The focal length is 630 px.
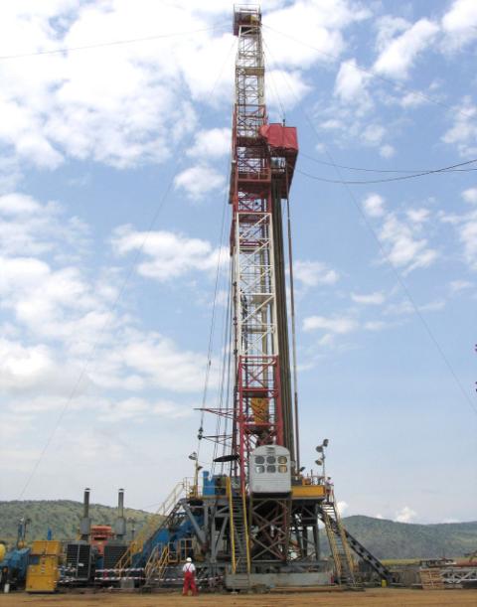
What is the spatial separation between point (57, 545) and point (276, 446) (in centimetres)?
1227

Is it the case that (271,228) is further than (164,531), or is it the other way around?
(271,228)

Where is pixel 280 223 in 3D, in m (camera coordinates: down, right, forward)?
(-5.54, 2.91, 43.66)

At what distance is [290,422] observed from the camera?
3947 cm

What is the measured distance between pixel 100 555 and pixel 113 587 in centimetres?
298

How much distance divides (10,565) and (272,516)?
554 inches

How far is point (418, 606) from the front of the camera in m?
17.9

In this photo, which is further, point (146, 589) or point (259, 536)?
point (259, 536)

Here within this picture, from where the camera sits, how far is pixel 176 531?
35.3m

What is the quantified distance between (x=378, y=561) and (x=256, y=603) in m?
17.2

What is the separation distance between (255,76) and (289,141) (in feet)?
23.9

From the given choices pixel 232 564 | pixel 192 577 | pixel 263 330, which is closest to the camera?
pixel 192 577

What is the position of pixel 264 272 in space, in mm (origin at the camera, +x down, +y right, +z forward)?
(-1999, 1709, 41188)

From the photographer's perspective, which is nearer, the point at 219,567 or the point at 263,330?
the point at 219,567

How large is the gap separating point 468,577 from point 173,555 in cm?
1522

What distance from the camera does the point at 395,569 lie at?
3572cm

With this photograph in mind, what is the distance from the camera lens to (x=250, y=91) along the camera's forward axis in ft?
152

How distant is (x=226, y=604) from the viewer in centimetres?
1955

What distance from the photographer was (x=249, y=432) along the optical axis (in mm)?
37656

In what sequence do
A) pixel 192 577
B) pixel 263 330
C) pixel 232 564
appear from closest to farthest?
pixel 192 577
pixel 232 564
pixel 263 330

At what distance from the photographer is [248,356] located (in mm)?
38969

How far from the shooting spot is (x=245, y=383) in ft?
126

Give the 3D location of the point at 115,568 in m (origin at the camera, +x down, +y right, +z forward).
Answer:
(13.90, -6.43, 33.25)
